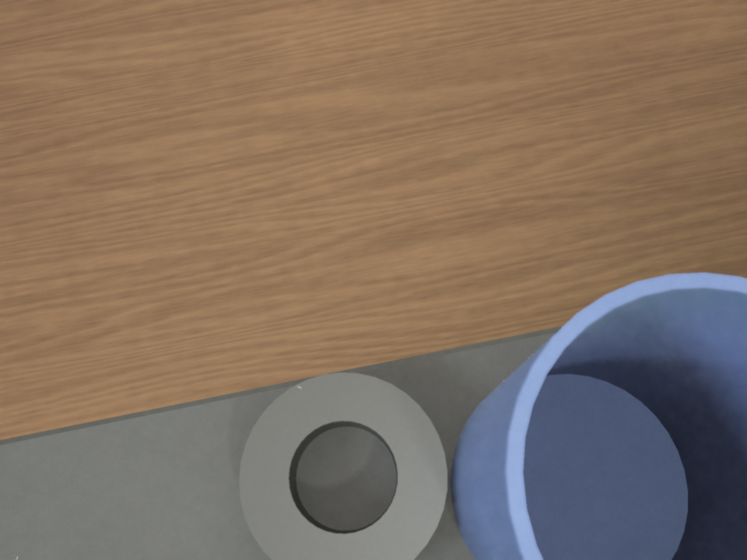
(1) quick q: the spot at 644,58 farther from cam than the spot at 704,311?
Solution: yes
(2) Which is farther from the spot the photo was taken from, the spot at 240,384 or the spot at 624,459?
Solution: spot at 240,384
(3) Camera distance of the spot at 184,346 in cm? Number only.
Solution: 103.7
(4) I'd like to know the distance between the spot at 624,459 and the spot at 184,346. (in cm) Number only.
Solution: 88.3
